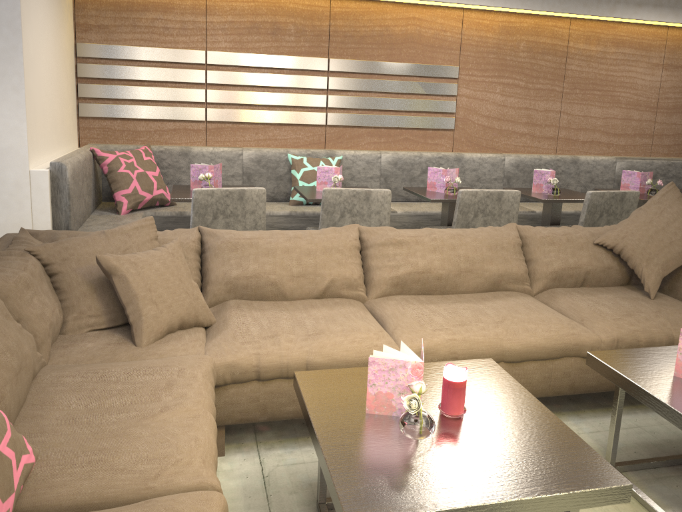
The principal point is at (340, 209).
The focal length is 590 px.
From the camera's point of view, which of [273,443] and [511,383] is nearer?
[511,383]

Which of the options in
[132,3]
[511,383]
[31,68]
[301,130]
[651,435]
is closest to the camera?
[511,383]

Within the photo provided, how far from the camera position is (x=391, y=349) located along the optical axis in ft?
5.23

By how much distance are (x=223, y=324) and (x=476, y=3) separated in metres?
3.37

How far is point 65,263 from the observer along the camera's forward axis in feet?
6.75

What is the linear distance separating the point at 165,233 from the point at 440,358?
1.20 metres

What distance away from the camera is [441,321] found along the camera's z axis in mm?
2271

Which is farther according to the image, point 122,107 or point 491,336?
point 122,107

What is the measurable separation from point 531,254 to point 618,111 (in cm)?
303

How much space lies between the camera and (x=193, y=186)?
139 inches

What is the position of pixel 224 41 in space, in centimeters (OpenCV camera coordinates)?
(-84, -121, 426)

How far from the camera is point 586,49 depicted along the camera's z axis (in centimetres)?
496

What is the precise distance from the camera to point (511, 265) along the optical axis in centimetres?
268

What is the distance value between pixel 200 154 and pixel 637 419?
3.11m

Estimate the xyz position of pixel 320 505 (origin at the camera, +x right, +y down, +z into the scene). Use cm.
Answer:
(-6, 89, 177)

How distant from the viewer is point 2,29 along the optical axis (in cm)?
280

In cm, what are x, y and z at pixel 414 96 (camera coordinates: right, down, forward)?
(58, -90, 468)

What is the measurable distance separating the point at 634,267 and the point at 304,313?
1542mm

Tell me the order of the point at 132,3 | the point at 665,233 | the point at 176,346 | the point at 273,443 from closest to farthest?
the point at 176,346, the point at 273,443, the point at 665,233, the point at 132,3

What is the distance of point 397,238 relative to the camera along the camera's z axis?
2.58 metres

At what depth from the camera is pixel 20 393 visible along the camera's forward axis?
1.50 meters

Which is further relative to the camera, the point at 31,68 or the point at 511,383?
the point at 31,68

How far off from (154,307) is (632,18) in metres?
4.52
